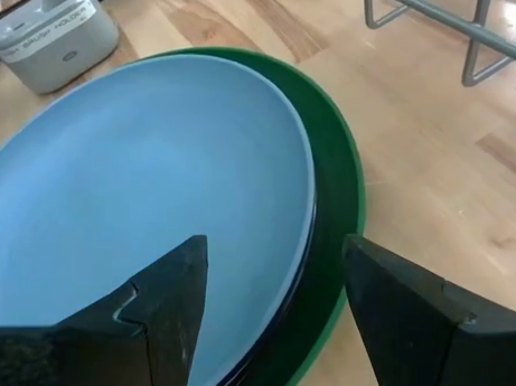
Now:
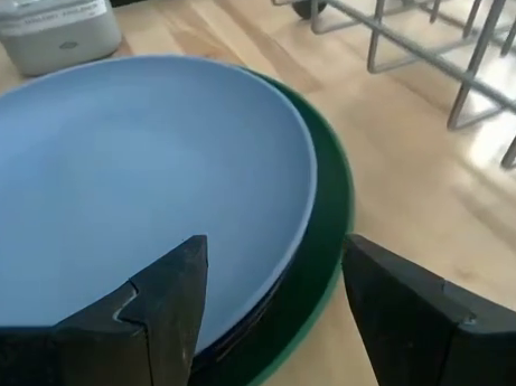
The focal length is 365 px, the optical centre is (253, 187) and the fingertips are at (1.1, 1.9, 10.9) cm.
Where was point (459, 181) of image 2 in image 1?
[490, 132]
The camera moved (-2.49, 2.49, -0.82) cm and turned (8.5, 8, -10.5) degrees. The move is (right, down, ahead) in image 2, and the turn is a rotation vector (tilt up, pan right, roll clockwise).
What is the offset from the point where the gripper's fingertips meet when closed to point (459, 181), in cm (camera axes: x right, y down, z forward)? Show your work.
Match in image 1: (490, 132)
Lens distortion: small
With the camera's turn undone = (490, 132) rotated by (-8.5, -8, 10.5) degrees = (424, 225)
Disparity in y = 225 − 181 = 44 px
Pixels from centre = 225 − 187 = 38 px
Depth = (focal length × move down − pixels from centre × move ahead) / disparity = (365 × 2.49 − 38 × (-0.82)) / 44 = (908.85 − (-31.16)) / 44 = 940.01 / 44 = 21.4 cm
Right of the camera = (x − centre x) × depth / focal length = (459 − 253) × 21.4 / 365 = 12.1 cm
Down from the camera = (y − centre y) × depth / focal length = (181 − 187) × 21.4 / 365 = -0.4 cm
From the fingertips = (right, down, depth) − fingertips = (12.1, -0.4, 21.4) − (1.1, 1.9, 10.9) = (11.0, -2.3, 10.5) cm
Is that point where the fingertips would close? no
